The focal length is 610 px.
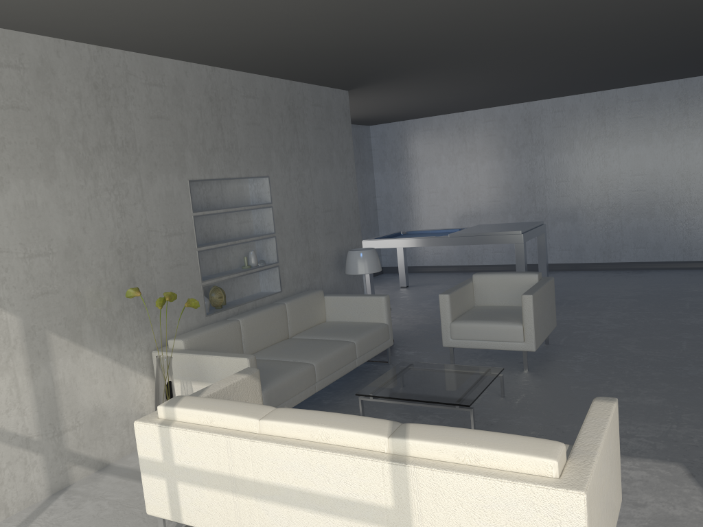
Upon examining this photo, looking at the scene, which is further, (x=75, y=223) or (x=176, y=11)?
(x=75, y=223)

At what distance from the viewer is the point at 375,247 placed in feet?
25.4

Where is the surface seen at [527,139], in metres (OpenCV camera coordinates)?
(2.59, -1.82, 8.94)

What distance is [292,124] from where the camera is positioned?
5391 mm

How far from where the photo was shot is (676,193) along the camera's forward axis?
8104 mm

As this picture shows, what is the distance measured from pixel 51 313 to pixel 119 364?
566 millimetres

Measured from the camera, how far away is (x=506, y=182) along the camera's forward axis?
9188mm

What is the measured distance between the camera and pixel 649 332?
17.7 feet

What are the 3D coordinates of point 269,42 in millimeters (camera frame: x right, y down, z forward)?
(-534, -1442, 3966)

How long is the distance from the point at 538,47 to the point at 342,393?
3197mm

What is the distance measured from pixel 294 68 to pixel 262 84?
0.32 m

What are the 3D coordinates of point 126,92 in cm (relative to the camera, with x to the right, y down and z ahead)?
(-142, -107, 383)

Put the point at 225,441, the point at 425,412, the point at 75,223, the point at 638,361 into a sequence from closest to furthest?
the point at 225,441 < the point at 75,223 < the point at 425,412 < the point at 638,361

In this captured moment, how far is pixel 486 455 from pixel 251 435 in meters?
0.94

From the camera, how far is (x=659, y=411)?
3683 millimetres

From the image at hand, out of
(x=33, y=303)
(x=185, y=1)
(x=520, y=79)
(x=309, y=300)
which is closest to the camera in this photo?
(x=185, y=1)

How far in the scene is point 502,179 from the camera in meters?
9.21

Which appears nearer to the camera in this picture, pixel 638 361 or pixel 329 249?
pixel 638 361

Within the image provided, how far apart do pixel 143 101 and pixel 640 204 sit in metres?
6.89

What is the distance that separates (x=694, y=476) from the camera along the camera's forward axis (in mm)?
2900

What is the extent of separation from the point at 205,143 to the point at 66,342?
1.75 metres

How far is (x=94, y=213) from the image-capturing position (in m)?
3.62

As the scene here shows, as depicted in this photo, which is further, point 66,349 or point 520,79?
point 520,79
